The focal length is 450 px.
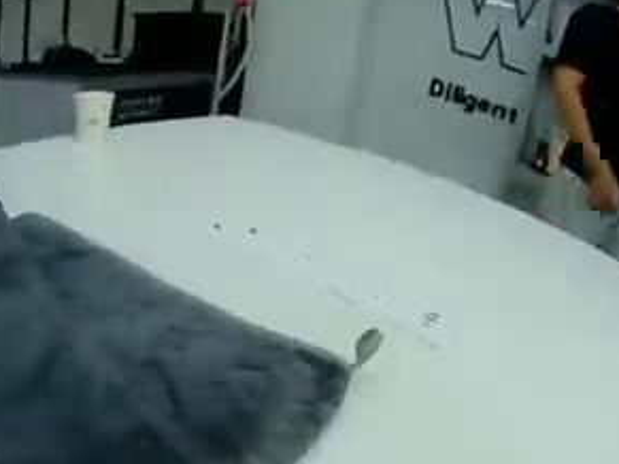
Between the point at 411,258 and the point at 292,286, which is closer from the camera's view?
the point at 292,286

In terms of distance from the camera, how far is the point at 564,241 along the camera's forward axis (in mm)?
752

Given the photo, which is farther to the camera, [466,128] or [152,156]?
[466,128]

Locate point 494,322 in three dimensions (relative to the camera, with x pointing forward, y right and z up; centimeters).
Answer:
(40.1, 18.0, -7.9)

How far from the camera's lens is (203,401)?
0.22 metres

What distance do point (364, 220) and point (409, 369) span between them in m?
0.29

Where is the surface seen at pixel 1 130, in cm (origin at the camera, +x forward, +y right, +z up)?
(225.3, -183.1, 69.9)

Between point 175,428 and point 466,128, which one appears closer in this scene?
point 175,428

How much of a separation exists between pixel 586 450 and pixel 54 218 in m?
0.52

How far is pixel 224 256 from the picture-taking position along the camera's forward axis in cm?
40.3

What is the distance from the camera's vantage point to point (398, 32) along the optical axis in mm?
2430

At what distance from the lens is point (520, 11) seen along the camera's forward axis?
82.42 inches

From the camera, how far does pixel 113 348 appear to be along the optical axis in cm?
24.1

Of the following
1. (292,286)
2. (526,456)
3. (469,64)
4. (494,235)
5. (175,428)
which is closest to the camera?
(175,428)

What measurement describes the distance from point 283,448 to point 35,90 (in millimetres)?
2429

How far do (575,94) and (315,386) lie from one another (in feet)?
3.73

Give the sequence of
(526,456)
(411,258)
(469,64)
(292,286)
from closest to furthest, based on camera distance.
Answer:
(526,456)
(292,286)
(411,258)
(469,64)

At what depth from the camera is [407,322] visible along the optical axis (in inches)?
14.36

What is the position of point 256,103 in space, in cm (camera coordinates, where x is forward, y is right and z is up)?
(275.5, -30.7, 81.5)

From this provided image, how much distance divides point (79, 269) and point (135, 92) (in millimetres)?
2226

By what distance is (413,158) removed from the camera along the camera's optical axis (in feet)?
8.56

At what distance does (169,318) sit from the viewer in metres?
0.29

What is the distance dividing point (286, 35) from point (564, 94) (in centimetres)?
188.5
